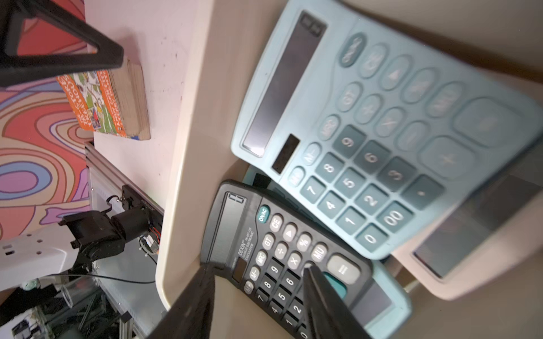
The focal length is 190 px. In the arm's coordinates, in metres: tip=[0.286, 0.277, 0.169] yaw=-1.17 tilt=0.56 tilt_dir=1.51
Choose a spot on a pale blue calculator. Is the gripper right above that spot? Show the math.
Pale blue calculator: pixel (367, 131)
Going straight down, the gripper lands at: (310, 210)
Gap right in the picture: about 0.038 m
Gap up in the picture: about 0.066 m
Picture right, in the arm's axes = (cos(yaw), sin(yaw)) = (cos(-1.17), sin(-1.17)) = (0.390, -0.921)
Picture up, in the arm's axes = (-sin(yaw), cos(yaw)) = (0.921, 0.390)
Move = gap right * picture right + gap up * picture up = 0.038 * (0.390, -0.921) + 0.066 * (0.921, 0.390) = (0.076, -0.009) m
Target = tip + move = (0.286, 0.277) + (0.076, -0.009) = (0.362, 0.268) m
Length of the move = sqrt(0.076^2 + (-0.009)^2) = 0.077 m
Lined up (within 0.02 m)? 0.077 >= 0.02, so no
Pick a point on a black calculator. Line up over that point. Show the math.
Black calculator: pixel (281, 258)
Going straight down, the gripper lands at: (310, 210)
Gap right in the picture: about -0.021 m
Gap up in the picture: about -0.045 m
Picture right, in the arm's axes = (cos(yaw), sin(yaw)) = (cos(-1.17), sin(-1.17)) = (0.390, -0.921)
Picture up, in the arm's axes = (-sin(yaw), cos(yaw)) = (0.921, 0.390)
Move = gap right * picture right + gap up * picture up = -0.021 * (0.390, -0.921) + (-0.045) * (0.921, 0.390) = (-0.050, 0.002) m
Target = tip + move = (0.286, 0.277) + (-0.050, 0.002) = (0.236, 0.279) m
Length of the move = sqrt((-0.050)^2 + 0.002^2) = 0.050 m
Lined up already (within 0.02 m)? 0.050 >= 0.02, so no
